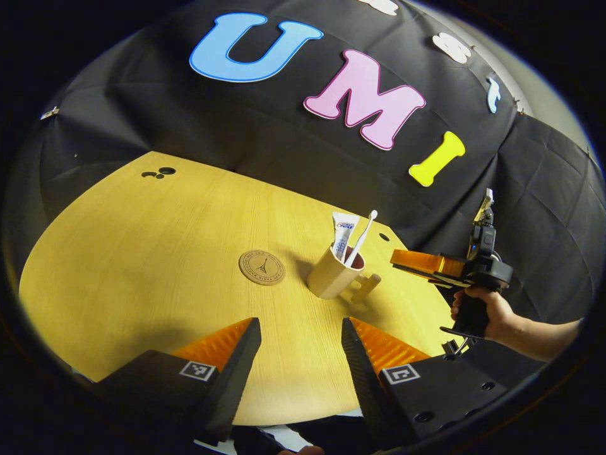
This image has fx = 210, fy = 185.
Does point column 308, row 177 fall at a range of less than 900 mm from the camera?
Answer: yes
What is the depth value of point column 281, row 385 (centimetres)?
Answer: 18.4 cm
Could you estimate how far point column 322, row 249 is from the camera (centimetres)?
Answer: 51.5 cm
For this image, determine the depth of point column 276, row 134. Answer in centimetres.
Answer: 55.4 cm
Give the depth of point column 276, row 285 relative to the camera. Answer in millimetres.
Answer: 345 mm
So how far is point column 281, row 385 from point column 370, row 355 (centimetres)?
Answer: 19.1 cm
